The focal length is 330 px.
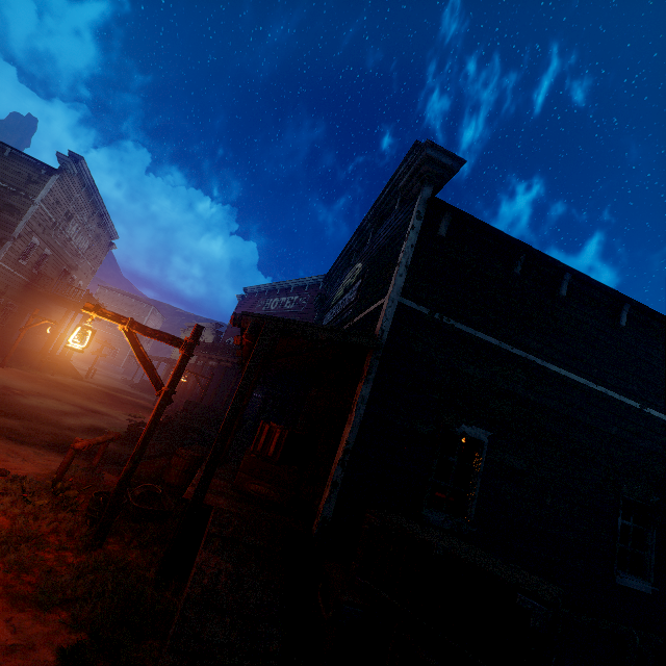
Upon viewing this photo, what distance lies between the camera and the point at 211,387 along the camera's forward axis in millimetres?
29953

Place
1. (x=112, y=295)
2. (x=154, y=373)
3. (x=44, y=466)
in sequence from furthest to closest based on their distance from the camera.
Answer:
1. (x=112, y=295)
2. (x=44, y=466)
3. (x=154, y=373)

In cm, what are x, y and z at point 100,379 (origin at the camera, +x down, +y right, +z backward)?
(428, -2149, -3077)

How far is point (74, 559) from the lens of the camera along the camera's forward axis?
12.8 ft

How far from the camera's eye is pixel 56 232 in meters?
22.2

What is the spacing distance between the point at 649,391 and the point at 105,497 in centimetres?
1057

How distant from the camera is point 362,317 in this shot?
23.9 feet

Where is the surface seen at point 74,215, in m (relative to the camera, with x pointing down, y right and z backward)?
(-8.22, -18.15, -23.38)

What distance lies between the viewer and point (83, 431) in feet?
34.3

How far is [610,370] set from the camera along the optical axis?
6.96 meters

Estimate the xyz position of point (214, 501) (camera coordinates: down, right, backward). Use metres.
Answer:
(2.47, -1.73, -4.89)

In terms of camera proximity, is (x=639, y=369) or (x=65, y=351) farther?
(x=65, y=351)

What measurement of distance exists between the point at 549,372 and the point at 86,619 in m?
7.69

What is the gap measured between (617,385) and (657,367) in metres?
1.33

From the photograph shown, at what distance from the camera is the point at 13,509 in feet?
15.2

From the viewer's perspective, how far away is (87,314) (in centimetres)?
2669

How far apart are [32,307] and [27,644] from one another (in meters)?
28.2

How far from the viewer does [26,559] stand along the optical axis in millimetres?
3760

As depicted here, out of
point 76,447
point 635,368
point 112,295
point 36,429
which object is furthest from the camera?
point 112,295

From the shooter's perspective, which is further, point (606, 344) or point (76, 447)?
point (606, 344)

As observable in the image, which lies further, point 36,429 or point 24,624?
point 36,429

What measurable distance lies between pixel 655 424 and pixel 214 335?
109ft

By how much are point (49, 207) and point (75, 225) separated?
417 centimetres
